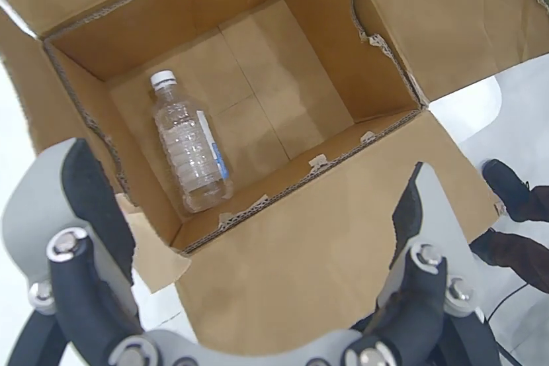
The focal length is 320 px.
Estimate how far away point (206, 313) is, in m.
0.27
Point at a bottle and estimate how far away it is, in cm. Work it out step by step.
Position in the image: (194, 155)
Opposite edges: (164, 147), (210, 130)
Apparent span = √((210 − 164)² + (147 − 130)²) = 49 px
True span ≈ 6.2 cm
Depth = focal length × true span ÷ apparent span = 320 × 6.2 ÷ 49 = 40.5 cm
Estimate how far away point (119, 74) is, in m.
0.43
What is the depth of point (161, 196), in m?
0.41
